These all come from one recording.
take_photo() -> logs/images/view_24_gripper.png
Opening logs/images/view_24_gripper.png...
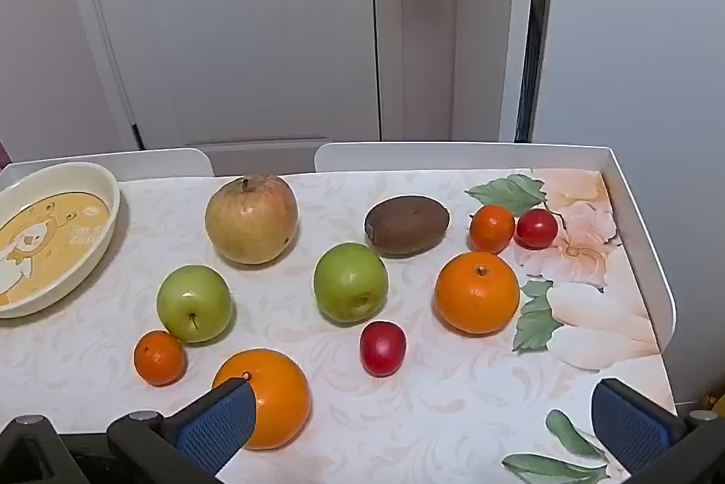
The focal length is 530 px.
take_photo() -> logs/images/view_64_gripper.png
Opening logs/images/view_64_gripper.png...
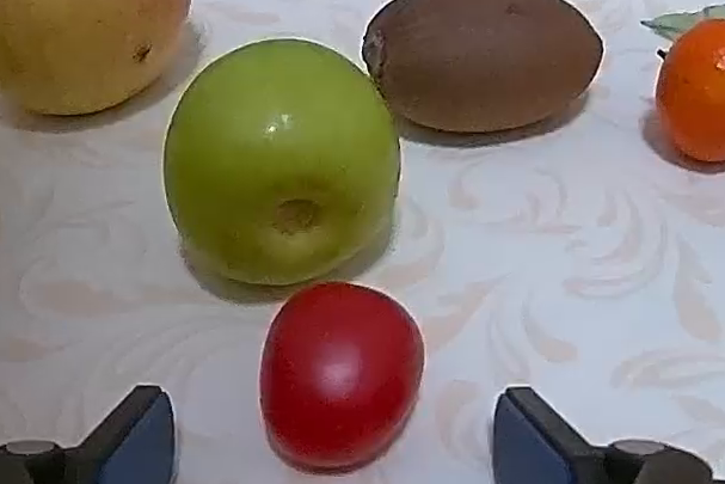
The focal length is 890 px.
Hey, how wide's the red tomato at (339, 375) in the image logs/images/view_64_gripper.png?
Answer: I'd say 2.9 cm.
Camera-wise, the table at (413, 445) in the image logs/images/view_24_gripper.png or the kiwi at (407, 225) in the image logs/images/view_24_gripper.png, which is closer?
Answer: The table is closest.
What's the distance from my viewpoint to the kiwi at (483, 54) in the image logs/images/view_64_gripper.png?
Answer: That's 22.7 cm.
